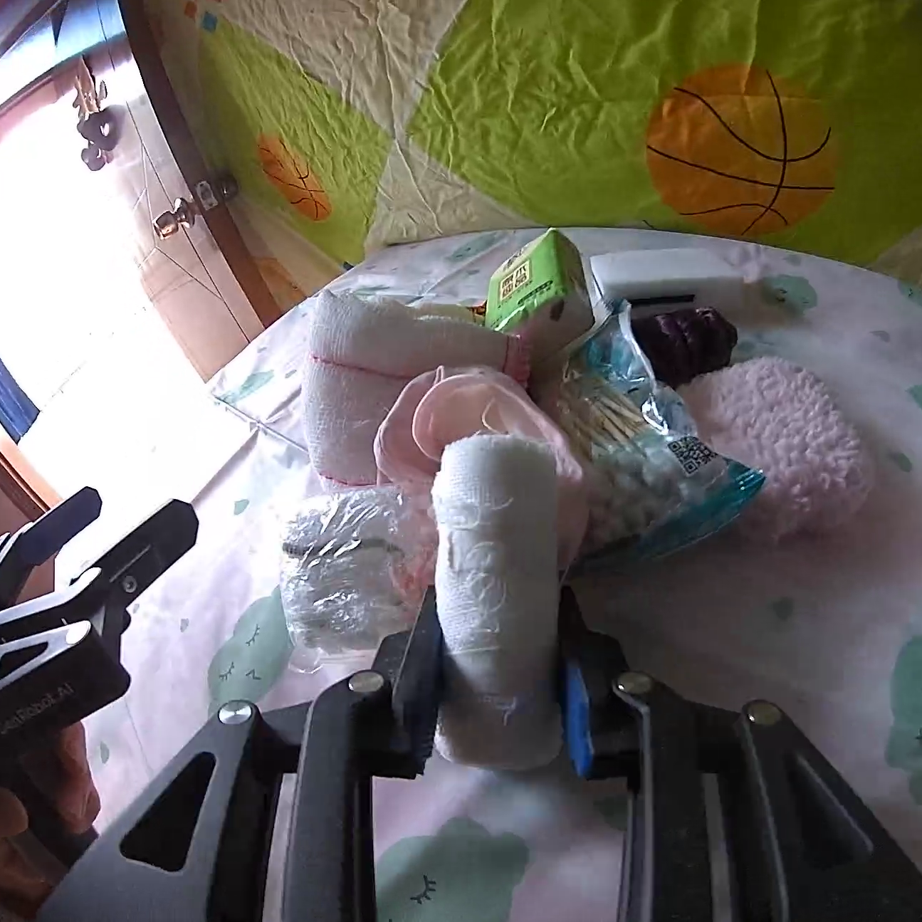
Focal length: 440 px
Where the white towel at 496,486 currently is, that's where the pink cloth at 445,406 should go; what's the move in the camera's left/right, up/down and forward/back directions?
Answer:
Right by 1.6 cm, down by 2.5 cm, back by 3.7 cm.
Is the white towel at 496,486 too wide for the robot's fingers, which open to 6 cm? Yes or no?
Answer:
No.
To place the fluffy pink towel at 761,412 at the white towel at 496,486, which direction across the image would it travel, left or right?
Answer:
Left.
